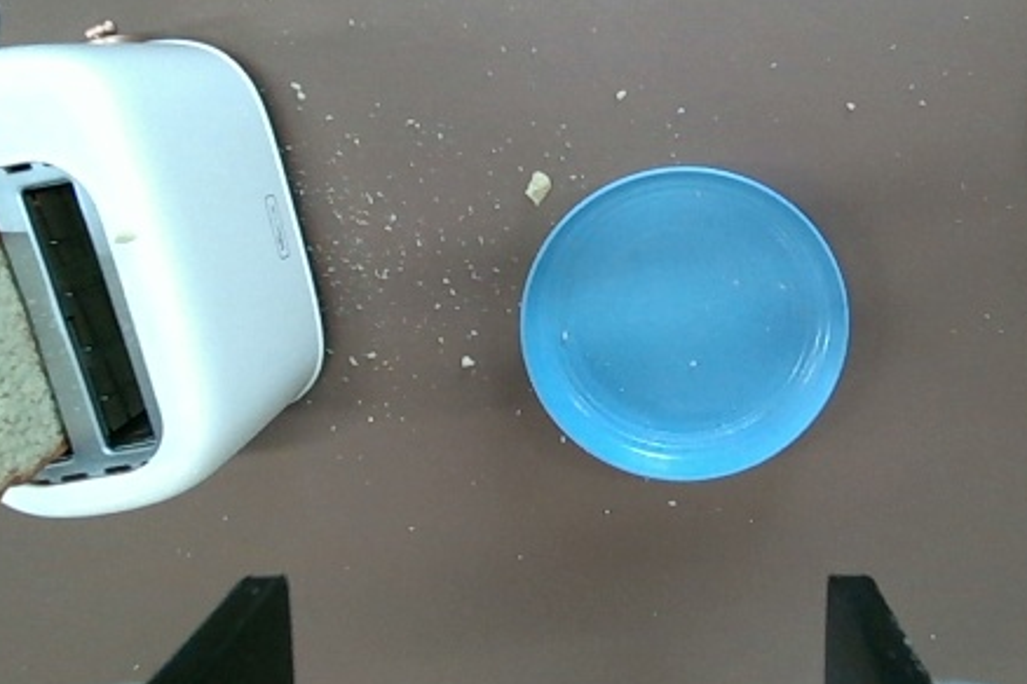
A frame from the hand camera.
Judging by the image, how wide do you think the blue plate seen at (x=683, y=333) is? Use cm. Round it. 20cm
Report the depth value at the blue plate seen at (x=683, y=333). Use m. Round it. 0.57m
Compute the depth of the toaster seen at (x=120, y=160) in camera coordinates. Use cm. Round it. 40cm
